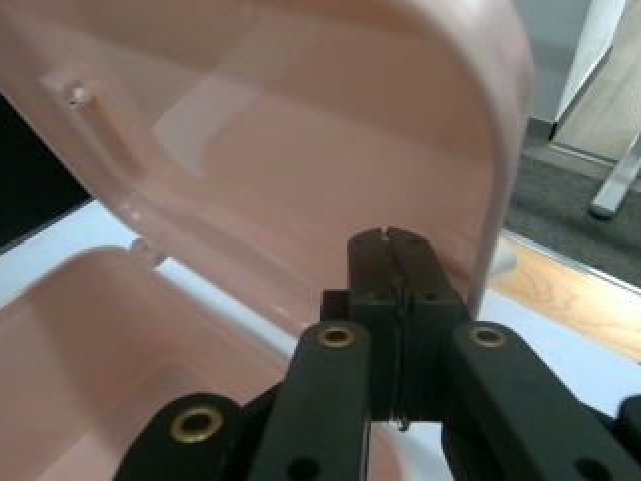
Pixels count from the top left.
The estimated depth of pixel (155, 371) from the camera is 34 centimeters.
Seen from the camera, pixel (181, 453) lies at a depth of 5 centimeters.
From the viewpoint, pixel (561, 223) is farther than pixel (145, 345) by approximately 97 centimeters.
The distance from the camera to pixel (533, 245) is 123 centimeters.
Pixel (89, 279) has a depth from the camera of 26 centimeters.
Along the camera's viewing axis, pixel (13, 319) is 24 centimeters out.
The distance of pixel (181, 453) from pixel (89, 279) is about 24 centimeters.
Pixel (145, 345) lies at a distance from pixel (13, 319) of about 9 centimeters.
